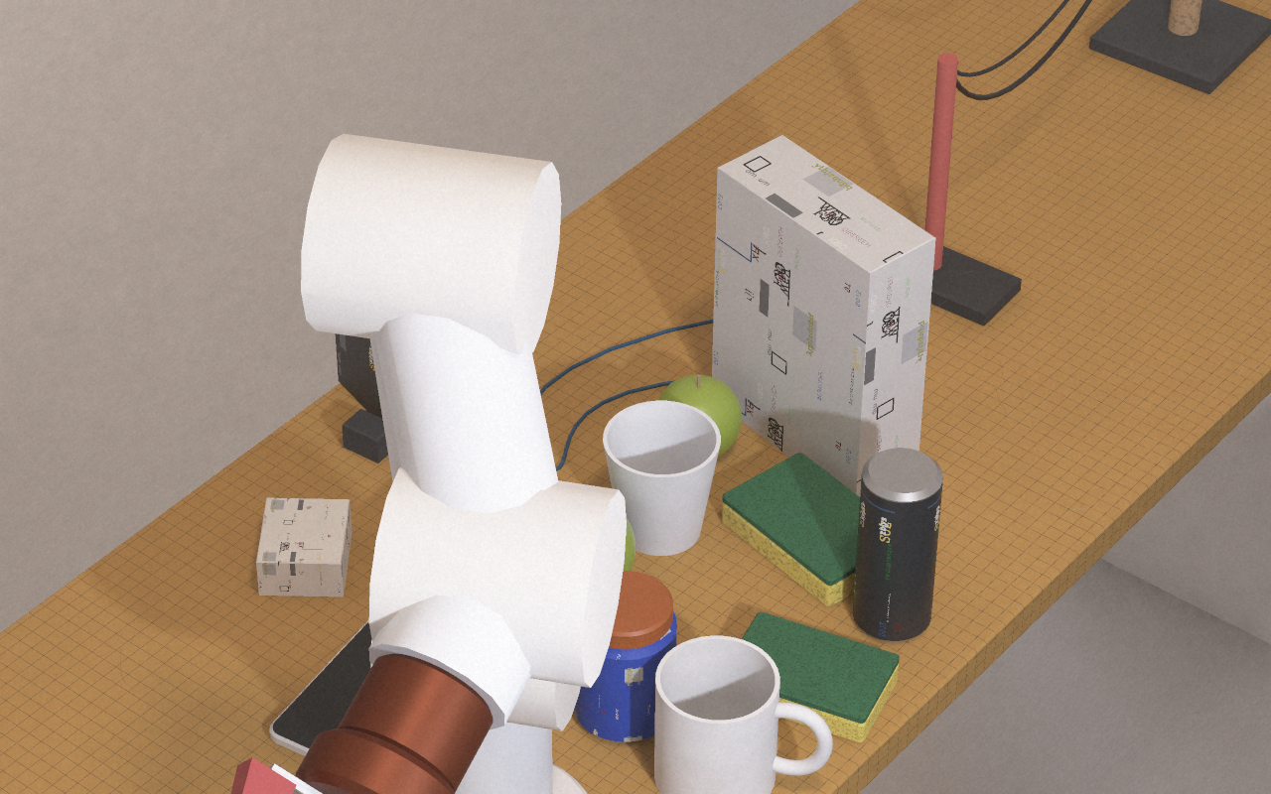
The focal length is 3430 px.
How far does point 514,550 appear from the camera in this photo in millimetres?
1700

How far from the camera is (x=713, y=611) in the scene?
2.323 m

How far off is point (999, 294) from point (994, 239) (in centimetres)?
8.8

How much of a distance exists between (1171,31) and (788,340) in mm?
625

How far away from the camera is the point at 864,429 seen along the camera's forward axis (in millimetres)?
2362

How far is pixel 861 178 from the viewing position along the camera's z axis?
8.869 ft

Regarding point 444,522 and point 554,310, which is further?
point 554,310

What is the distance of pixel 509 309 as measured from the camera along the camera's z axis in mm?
1696

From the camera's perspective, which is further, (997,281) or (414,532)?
(997,281)

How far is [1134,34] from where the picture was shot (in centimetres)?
283.4

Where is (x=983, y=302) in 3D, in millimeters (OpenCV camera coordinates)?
(260, -71, 2560)

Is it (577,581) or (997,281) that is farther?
(997,281)

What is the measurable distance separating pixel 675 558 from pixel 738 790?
0.245m

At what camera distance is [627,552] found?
2298 mm

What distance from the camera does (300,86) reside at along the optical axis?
403.9cm

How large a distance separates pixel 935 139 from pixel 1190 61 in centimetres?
38.4

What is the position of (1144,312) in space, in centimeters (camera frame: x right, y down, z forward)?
(38.3, -6.4, 257.6)
